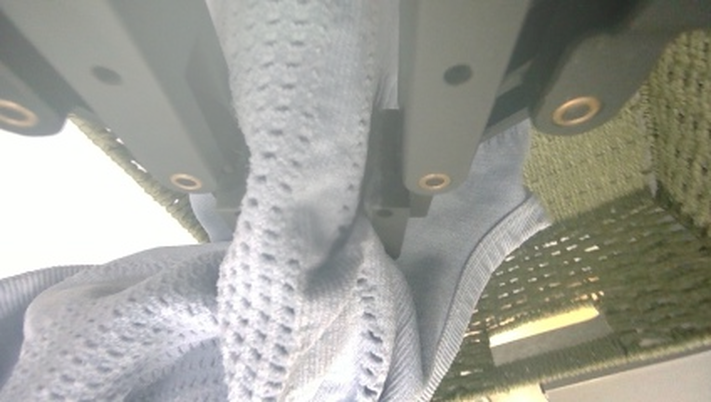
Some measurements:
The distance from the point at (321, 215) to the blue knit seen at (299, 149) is 0.016 m.
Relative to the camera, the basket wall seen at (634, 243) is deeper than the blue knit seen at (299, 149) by 0.193 m.
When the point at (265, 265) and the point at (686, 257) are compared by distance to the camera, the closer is the point at (265, 265).
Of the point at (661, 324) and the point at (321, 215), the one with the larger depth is the point at (661, 324).
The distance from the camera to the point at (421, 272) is 0.119 m.
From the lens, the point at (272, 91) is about 0.074 m away.
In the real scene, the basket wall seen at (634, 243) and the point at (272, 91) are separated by 0.301 m, point to point.
